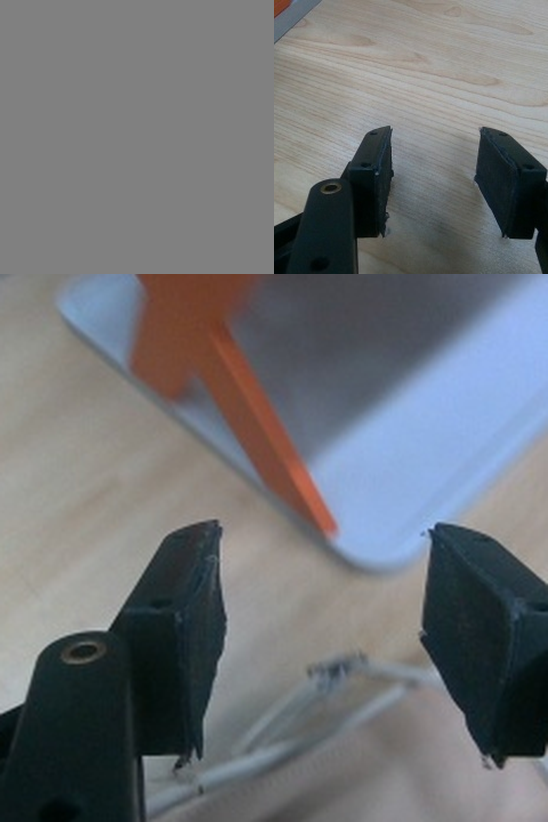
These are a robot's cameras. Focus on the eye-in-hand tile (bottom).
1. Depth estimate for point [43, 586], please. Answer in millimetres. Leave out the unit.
229
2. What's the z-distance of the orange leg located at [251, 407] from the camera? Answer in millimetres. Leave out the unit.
183
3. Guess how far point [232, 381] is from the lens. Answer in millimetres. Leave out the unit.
181
